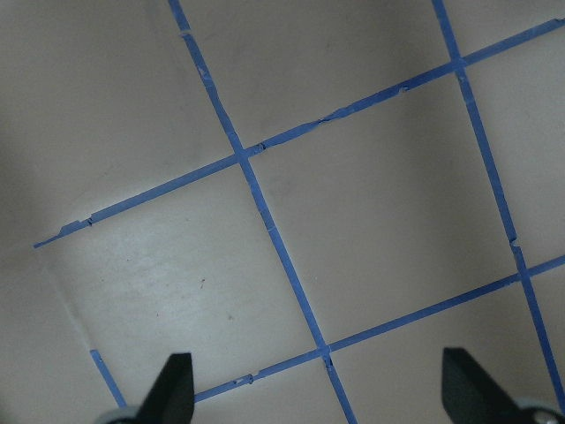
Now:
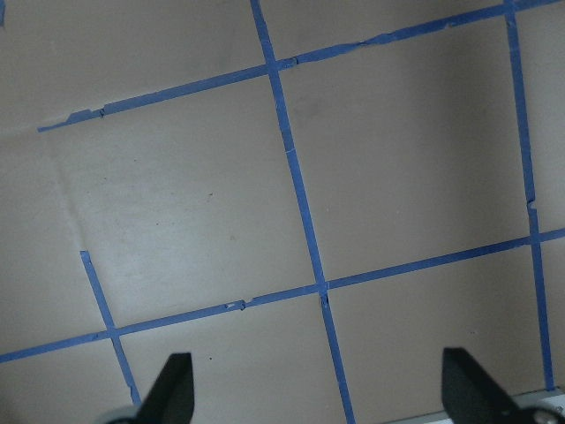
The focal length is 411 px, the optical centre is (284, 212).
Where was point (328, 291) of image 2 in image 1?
[331, 353]
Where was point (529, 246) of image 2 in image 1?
[519, 283]
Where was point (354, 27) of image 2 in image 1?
[312, 107]
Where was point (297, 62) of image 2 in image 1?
[264, 147]
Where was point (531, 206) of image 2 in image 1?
[513, 244]
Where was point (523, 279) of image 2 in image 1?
[519, 314]
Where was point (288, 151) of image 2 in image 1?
[269, 229]
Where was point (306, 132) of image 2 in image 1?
[284, 210]
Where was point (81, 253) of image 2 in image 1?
[91, 352]
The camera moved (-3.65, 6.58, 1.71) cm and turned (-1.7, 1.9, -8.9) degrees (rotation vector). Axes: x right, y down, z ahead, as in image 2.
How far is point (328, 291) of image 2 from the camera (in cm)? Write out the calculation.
Same point in image 1: (331, 353)
Lens distortion: small
Corrected for the turn = (331, 353) rotated by (1.7, -1.9, 8.9) degrees = (296, 344)
Shift in y = 344 - 291 = 53 px
Pixels from centre = 344 - 212 = 132 px
Depth = (focal length * move down - pixels from centre * move ahead) / shift = (411 * 6.58 - 132 * 1.71) / 53 = (2704.38 - 225.72) / 53 = 2478.66 / 53 = 46.8 cm
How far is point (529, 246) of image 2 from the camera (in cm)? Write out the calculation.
Same point in image 1: (519, 283)
Lens distortion: small
Corrected for the turn = (519, 283) rotated by (1.7, -1.9, 8.9) degrees = (488, 303)
Shift in y = 303 - 246 = 57 px
Pixels from centre = 303 - 212 = 91 px
Depth = (focal length * move down - pixels from centre * move ahead) / shift = (411 * 6.58 - 91 * 1.71) / 57 = (2704.38 - 155.61) / 57 = 2548.77 / 57 = 44.7 cm
